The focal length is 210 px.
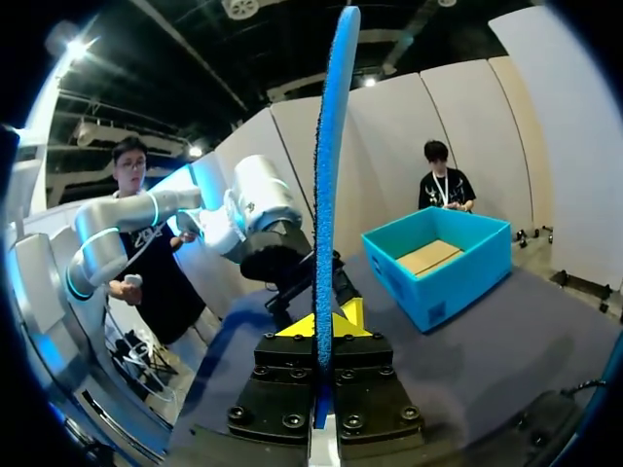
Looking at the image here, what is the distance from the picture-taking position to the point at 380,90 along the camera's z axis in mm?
1491

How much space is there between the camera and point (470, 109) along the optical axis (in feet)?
4.05

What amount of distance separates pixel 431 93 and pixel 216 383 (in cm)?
236.5

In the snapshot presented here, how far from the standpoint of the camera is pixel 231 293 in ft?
6.74

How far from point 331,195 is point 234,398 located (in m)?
0.52

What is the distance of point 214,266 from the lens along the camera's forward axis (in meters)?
1.95

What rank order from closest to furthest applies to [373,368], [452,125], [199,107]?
[373,368], [452,125], [199,107]

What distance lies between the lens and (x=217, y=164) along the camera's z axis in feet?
5.88

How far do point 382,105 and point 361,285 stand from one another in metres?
1.69

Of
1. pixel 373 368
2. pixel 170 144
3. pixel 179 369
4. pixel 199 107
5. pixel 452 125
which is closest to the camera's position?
pixel 373 368

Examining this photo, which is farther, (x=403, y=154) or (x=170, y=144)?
(x=170, y=144)

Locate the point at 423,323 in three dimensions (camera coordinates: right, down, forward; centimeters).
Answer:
(20.3, 17.3, 36.1)

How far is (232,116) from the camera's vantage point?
4668mm

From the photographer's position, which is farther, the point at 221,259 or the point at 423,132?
the point at 221,259

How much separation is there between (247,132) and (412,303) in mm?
1785

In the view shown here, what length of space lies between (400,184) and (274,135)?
1.18 metres

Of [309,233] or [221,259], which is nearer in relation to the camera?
[309,233]

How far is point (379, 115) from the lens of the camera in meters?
1.58

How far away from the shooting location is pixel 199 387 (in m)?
0.38

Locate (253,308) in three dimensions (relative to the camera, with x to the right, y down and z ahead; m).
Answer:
(-0.294, 0.286, 0.774)

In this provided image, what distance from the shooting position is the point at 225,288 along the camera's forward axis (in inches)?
80.12

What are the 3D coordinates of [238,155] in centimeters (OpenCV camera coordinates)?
(-80.3, -77.7, 166.1)

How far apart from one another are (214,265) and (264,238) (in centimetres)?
205.9
